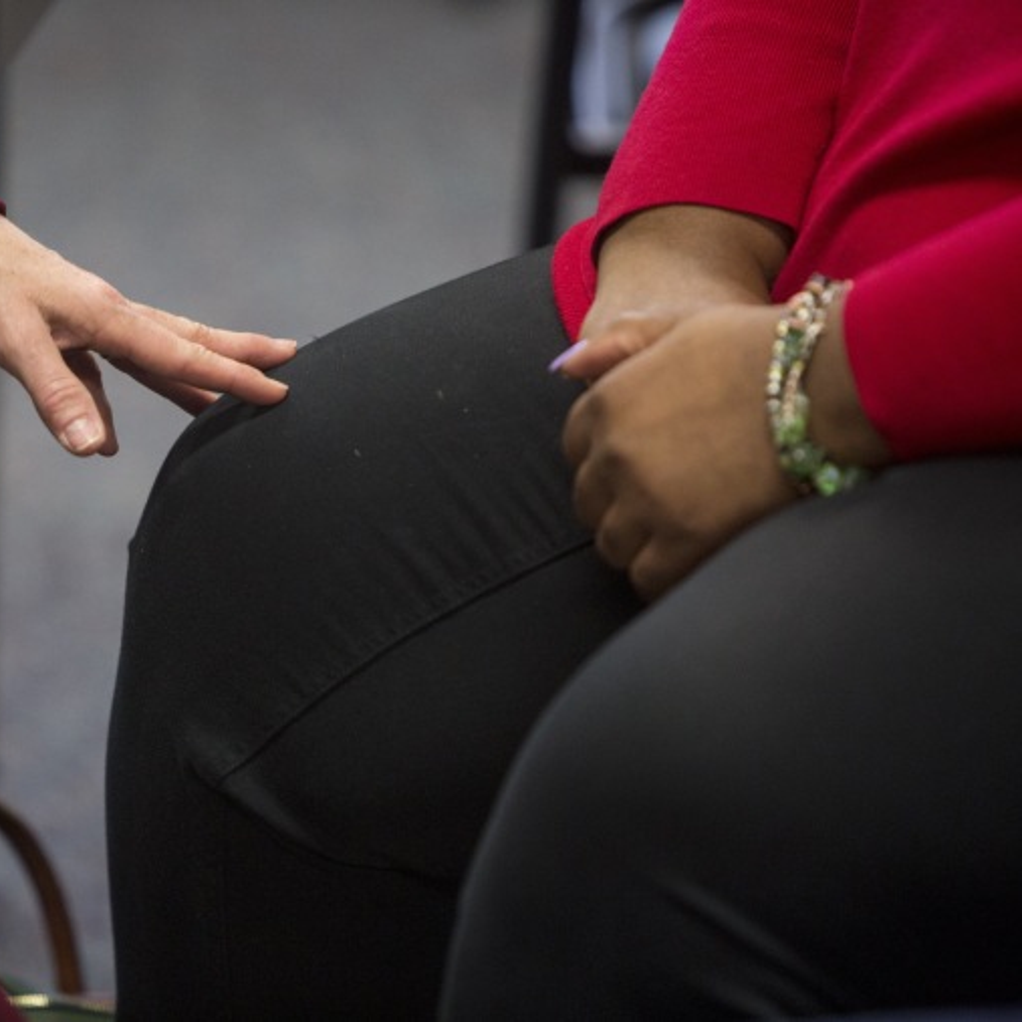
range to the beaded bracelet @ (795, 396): 101.0 cm.
